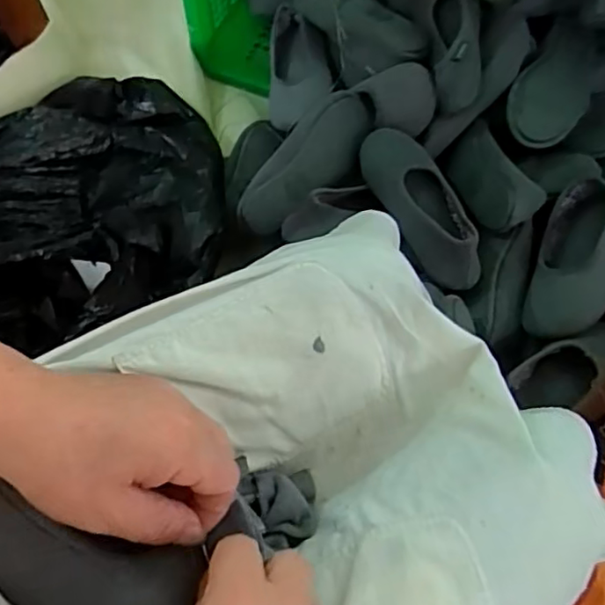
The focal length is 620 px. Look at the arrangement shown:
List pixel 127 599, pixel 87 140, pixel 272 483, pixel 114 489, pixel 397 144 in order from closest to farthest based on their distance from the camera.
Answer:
1. pixel 114 489
2. pixel 127 599
3. pixel 272 483
4. pixel 87 140
5. pixel 397 144

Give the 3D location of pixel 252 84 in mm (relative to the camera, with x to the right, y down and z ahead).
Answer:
(-84, -366, 1042)

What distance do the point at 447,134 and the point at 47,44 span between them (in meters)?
0.52

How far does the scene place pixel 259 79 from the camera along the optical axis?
1.05 meters

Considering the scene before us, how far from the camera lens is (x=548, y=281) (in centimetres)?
74.5

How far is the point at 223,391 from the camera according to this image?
38.3 centimetres

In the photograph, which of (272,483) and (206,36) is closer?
(272,483)

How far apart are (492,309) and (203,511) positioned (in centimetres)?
52.6

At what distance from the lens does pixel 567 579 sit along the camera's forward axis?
369 millimetres

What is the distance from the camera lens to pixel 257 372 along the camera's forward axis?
388 mm

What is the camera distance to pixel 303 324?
1.306 ft

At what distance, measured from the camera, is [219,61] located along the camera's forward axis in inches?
40.79

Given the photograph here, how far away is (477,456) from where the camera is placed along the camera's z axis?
0.37 m

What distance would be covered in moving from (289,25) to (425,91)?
0.29 meters

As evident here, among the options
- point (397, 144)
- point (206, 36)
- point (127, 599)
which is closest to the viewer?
point (127, 599)

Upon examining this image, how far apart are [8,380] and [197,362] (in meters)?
0.13

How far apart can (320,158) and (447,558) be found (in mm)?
575

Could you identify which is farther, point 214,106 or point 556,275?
point 214,106

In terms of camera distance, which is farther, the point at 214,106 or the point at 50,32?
the point at 214,106

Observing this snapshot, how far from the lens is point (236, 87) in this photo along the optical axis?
1.03m

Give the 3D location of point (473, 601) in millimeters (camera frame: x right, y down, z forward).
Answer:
(92, 161, 335)

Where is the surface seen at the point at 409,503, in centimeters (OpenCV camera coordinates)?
(6.3, 11.8, 36.5)

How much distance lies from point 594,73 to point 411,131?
31.2 centimetres
